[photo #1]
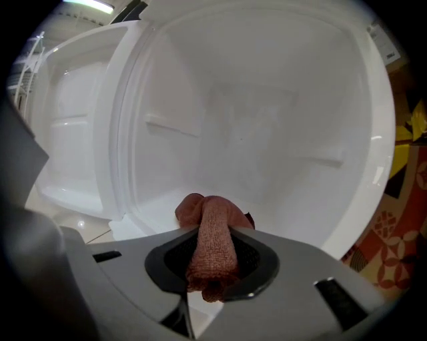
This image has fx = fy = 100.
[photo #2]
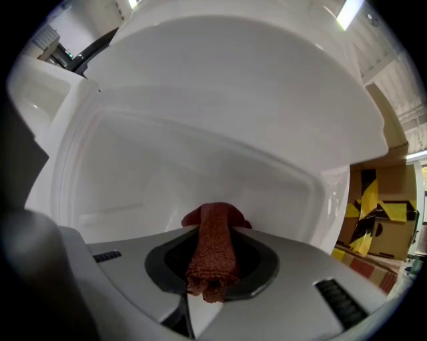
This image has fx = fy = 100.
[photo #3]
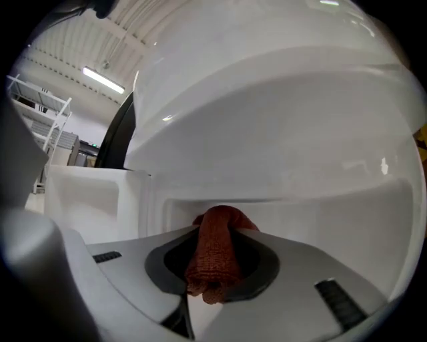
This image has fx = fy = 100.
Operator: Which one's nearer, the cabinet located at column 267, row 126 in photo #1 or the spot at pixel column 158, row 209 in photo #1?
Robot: spot at pixel column 158, row 209 in photo #1
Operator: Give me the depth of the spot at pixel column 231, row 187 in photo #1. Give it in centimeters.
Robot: 23.7
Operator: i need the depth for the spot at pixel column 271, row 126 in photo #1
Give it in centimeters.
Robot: 18.1
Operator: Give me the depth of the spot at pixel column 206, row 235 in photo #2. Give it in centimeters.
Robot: 7.7
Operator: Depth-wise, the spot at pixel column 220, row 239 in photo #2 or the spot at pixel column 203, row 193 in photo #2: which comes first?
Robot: spot at pixel column 220, row 239 in photo #2
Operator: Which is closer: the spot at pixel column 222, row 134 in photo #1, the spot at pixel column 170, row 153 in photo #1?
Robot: spot at pixel column 170, row 153 in photo #1
